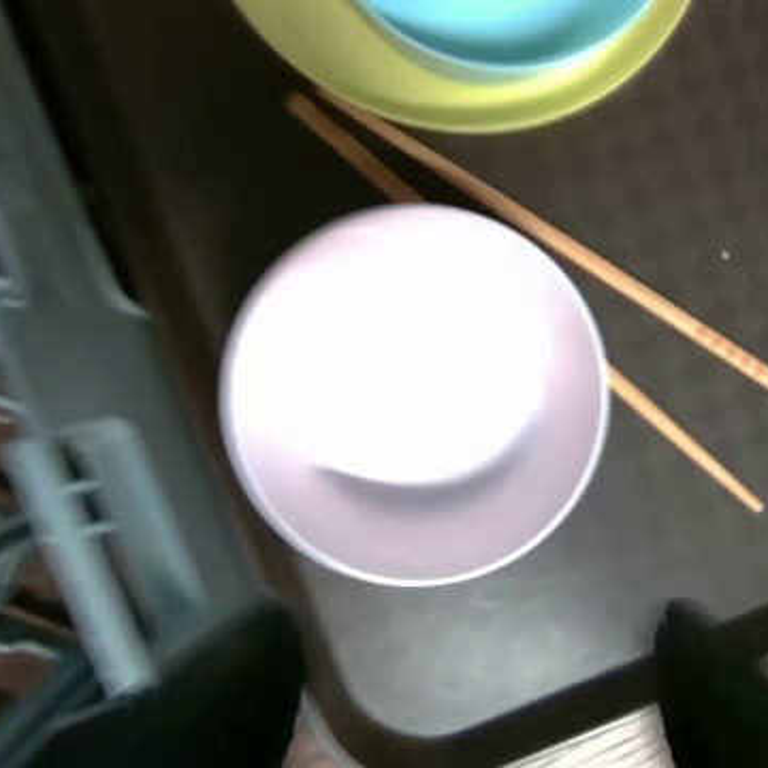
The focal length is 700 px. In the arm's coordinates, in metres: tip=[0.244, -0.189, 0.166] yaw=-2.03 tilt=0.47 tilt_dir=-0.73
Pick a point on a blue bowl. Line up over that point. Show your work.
Blue bowl: pixel (481, 39)
Where the gripper would land: (411, 469)
Gap right in the image ≈ 0.024 m
Gap up in the image ≈ 0.160 m
Image right, in the arm's axes = (cos(yaw), sin(yaw)) = (cos(-2.03), sin(-2.03)) = (-0.443, -0.896)
Image up, in the arm's axes = (-sin(yaw), cos(yaw)) = (0.896, -0.443)
Move = gap right · image right + gap up · image up = 0.024 · (-0.443, -0.896) + 0.160 · (0.896, -0.443) = (0.133, -0.092) m
Goal = tip + move = (0.244, -0.189) + (0.133, -0.092) = (0.377, -0.281) m
Length of the move = √(0.133² + (-0.092)²) = 0.162 m
Lined up before the move (within 0.02 m)? 0.162 ≥ 0.02, so no
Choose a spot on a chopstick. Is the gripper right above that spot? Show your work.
Chopstick: pixel (476, 188)
Where the gripper would land: (411, 469)
Gap right in the image ≈ 0.023 m
Gap up in the image ≈ 0.105 m
Image right, in the arm's axes = (cos(yaw), sin(yaw)) = (cos(-2.03), sin(-2.03)) = (-0.443, -0.896)
Image up, in the arm's axes = (-sin(yaw), cos(yaw)) = (0.896, -0.443)
Move = gap right · image right + gap up · image up = 0.023 · (-0.443, -0.896) + 0.105 · (0.896, -0.443) = (0.084, -0.067) m
Goal = tip + move = (0.244, -0.189) + (0.084, -0.067) = (0.328, -0.256) m
Length of the move = √(0.084² + (-0.067)²) = 0.107 m
Lined up (within 0.02 m)? 0.107 ≥ 0.02, so no
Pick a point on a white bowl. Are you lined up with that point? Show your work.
White bowl: pixel (414, 402)
Where the gripper would land: (411, 469)
Gap right in the image ≈ 0.001 m
Gap up in the image ≈ 0.025 m
Image right, in the arm's axes = (cos(yaw), sin(yaw)) = (cos(-2.03), sin(-2.03)) = (-0.443, -0.896)
Image up, in the arm's axes = (-sin(yaw), cos(yaw)) = (0.896, -0.443)
Move = gap right · image right + gap up · image up = 0.001 · (-0.443, -0.896) + 0.025 · (0.896, -0.443) = (0.022, -0.012) m
Goal = tip + move = (0.244, -0.189) + (0.022, -0.012) = (0.266, -0.201) m
Length of the move = √(0.022² + (-0.012)²) = 0.025 m
Lined up (within 0.02 m)? 0.025 ≥ 0.02, so no
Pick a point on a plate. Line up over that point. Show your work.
Plate: pixel (321, 33)
Where the gripper would land: (411, 469)
Gap right in the image ≈ -0.035 m
Gap up in the image ≈ 0.158 m
Image right, in the arm's axes = (cos(yaw), sin(yaw)) = (cos(-2.03), sin(-2.03)) = (-0.443, -0.896)
Image up, in the arm's axes = (-sin(yaw), cos(yaw)) = (0.896, -0.443)
Move = gap right · image right + gap up · image up = -0.035 · (-0.443, -0.896) + 0.158 · (0.896, -0.443) = (0.157, -0.039) m
Goal = tip + move = (0.244, -0.189) + (0.157, -0.039) = (0.401, -0.228) m
Length of the move = √(0.157² + (-0.039)²) = 0.162 m
Lined up before the move (within 0.02 m)? 0.162 ≥ 0.02, so no
